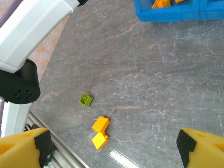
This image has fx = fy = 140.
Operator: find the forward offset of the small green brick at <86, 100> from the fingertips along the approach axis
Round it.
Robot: about 29 centimetres
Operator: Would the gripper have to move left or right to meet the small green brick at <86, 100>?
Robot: left
